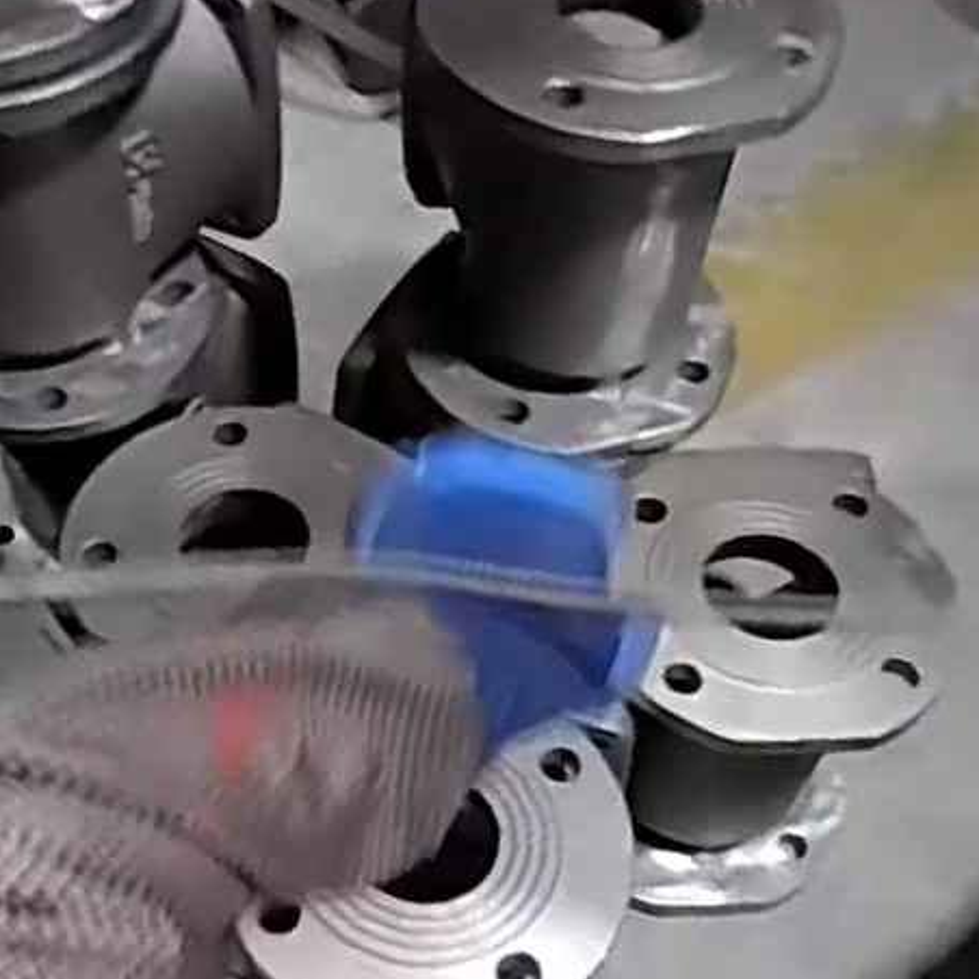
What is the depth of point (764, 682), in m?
0.692
